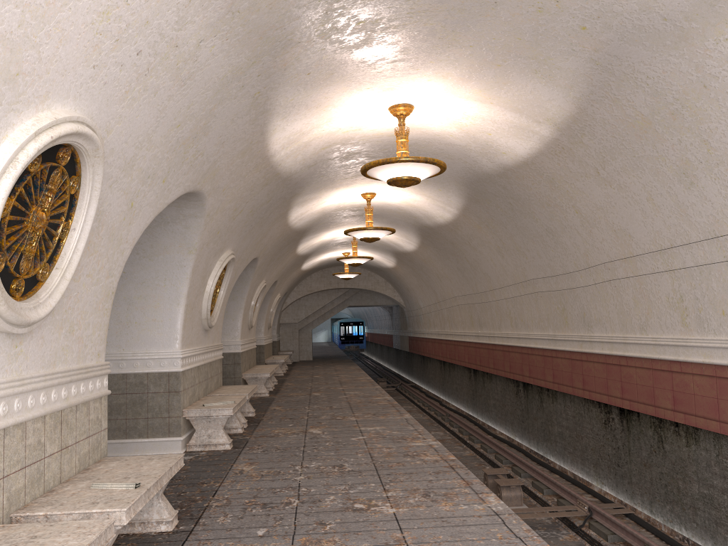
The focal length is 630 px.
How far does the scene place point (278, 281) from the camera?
61.9ft

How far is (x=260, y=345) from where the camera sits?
770 inches

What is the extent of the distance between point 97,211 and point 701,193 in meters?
5.15

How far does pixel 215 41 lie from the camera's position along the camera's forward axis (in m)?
4.24

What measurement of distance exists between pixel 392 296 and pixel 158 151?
869 inches

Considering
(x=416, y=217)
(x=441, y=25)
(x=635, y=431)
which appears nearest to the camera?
(x=441, y=25)

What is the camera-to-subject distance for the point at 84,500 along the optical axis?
3612 millimetres

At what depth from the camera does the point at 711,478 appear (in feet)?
21.4

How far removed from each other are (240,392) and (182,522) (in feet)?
15.9

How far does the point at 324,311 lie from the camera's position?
28.0 metres

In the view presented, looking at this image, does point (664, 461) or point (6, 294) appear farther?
point (664, 461)

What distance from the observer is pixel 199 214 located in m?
6.99

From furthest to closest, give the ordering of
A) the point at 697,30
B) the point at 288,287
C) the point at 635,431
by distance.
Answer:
1. the point at 288,287
2. the point at 635,431
3. the point at 697,30

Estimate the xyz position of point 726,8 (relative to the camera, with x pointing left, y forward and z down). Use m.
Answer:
(-2.40, 4.18, -1.76)

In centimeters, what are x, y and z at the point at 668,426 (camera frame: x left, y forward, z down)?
(-352, 729, 178)

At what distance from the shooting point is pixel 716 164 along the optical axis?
5426mm

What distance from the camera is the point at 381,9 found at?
5016 millimetres

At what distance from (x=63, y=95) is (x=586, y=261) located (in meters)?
7.16

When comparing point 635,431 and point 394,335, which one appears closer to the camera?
point 635,431

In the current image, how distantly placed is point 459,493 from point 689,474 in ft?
10.3

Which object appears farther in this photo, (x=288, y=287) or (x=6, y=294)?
(x=288, y=287)

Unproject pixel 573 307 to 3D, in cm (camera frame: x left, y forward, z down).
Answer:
(-317, 954, 52)

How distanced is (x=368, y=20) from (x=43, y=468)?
13.2ft
